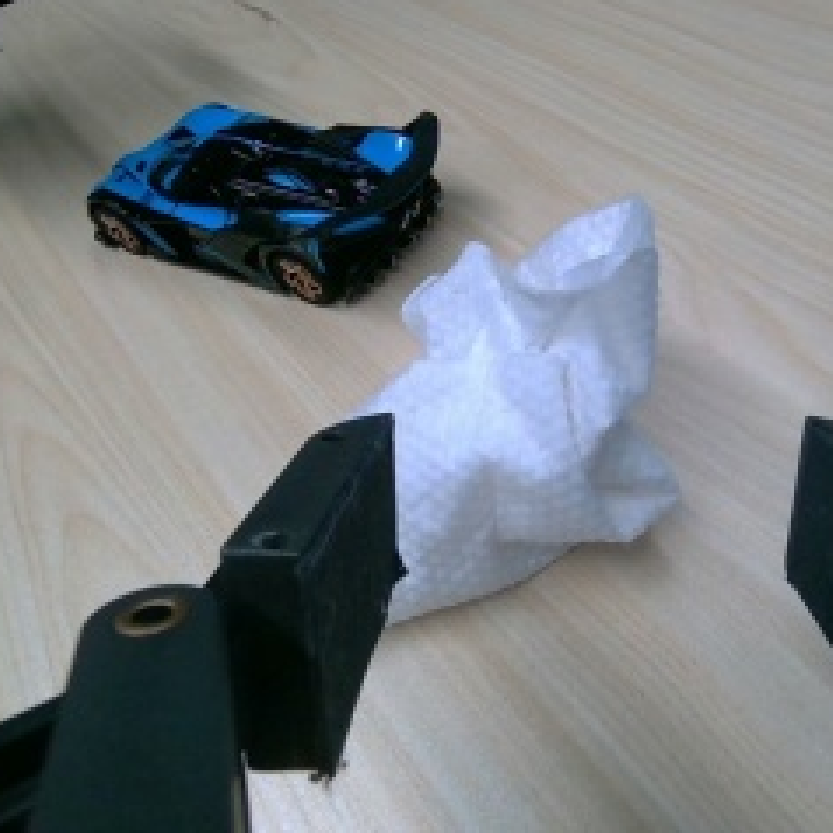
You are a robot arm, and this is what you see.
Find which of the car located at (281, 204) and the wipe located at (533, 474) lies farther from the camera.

car

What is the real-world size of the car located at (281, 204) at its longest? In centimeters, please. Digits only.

12.9

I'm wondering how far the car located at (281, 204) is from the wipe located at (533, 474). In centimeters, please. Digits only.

14.7

